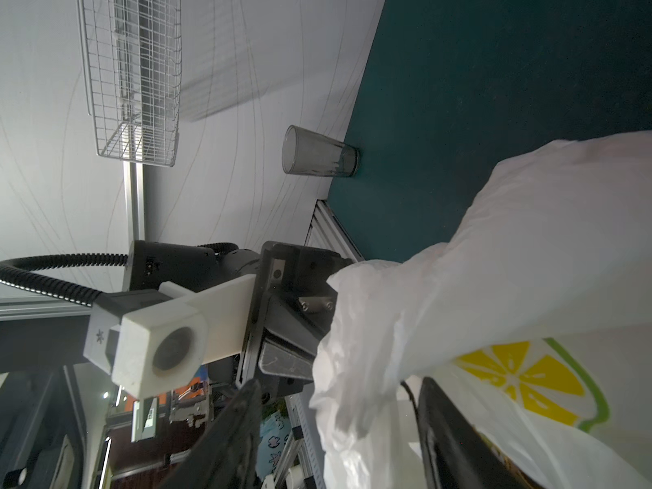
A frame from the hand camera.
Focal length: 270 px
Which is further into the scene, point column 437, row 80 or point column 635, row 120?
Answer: point column 437, row 80
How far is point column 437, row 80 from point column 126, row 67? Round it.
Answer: about 49 centimeters
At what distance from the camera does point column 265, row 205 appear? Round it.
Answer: about 70 centimeters
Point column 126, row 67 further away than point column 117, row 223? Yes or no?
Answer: no
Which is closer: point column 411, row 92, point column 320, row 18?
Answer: point column 411, row 92
